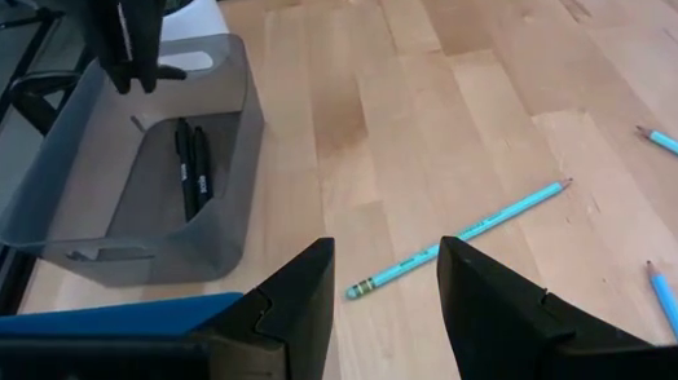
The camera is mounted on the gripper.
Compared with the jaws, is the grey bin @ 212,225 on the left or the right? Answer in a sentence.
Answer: With the gripper as reference, the grey bin @ 212,225 sits to the left.
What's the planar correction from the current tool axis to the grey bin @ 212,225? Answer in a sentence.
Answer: The in-plane displacement from the gripper axis to the grey bin @ 212,225 amounts to 9.6cm to the left and 5.9cm down.
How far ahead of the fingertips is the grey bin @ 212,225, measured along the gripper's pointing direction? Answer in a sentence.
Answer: The remaining forward travel before the fingers are even with the grey bin @ 212,225 is 13.9cm.
